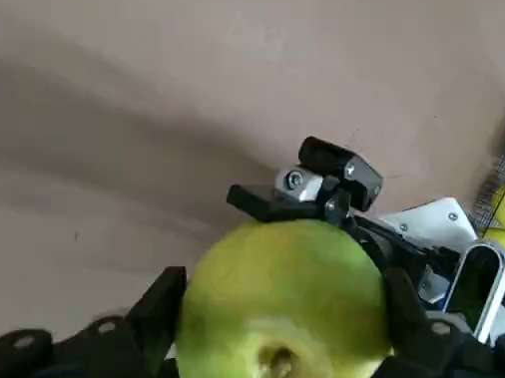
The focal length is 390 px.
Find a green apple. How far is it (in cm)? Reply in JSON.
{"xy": [282, 303], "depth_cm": 11.8}
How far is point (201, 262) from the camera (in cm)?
13.7
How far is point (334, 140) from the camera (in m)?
0.526
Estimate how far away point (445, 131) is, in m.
0.644
